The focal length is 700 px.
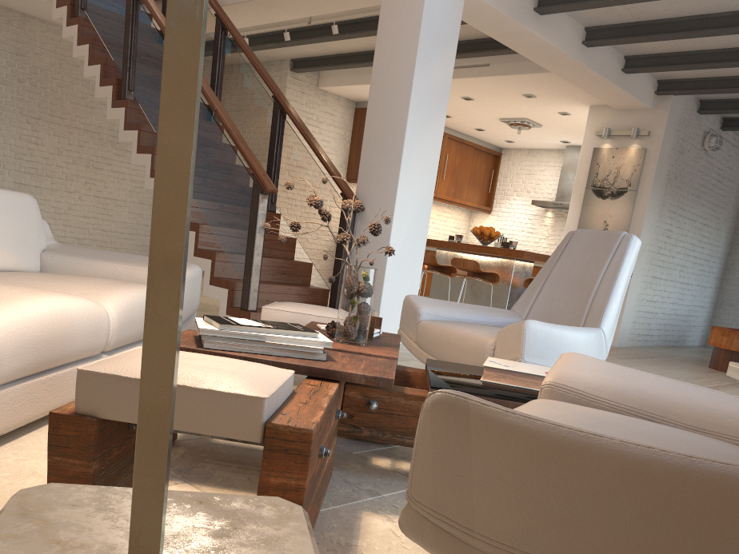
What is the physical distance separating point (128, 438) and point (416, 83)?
175 inches

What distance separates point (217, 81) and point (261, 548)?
7097 millimetres

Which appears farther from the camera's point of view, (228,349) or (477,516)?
(228,349)

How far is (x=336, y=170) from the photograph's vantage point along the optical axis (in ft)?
19.6

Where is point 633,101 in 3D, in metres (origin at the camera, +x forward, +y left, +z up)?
(8.35, -2.96, 1.92)

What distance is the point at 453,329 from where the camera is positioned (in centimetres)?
338

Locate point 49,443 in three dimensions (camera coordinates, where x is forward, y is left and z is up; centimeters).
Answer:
(142, 67, -34)

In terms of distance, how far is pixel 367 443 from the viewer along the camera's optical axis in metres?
2.63

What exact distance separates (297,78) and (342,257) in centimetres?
514

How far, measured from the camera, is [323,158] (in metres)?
6.02

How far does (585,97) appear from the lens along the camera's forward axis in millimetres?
8751

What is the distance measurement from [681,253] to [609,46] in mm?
3294

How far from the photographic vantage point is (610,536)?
3.02 ft

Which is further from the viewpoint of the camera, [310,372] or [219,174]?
[219,174]

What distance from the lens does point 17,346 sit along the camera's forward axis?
2.00 metres

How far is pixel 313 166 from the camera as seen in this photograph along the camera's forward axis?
6154mm

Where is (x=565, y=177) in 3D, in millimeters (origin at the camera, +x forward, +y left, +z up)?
(11931, -3200, 1577)

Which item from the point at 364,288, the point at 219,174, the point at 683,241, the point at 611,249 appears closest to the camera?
the point at 364,288

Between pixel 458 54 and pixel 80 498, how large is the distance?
26.8 ft

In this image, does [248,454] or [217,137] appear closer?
[248,454]

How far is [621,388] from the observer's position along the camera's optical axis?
171 cm

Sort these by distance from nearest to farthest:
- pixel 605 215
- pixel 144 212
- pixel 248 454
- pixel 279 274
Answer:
pixel 248 454, pixel 279 274, pixel 605 215, pixel 144 212

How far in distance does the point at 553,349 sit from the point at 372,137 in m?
3.18
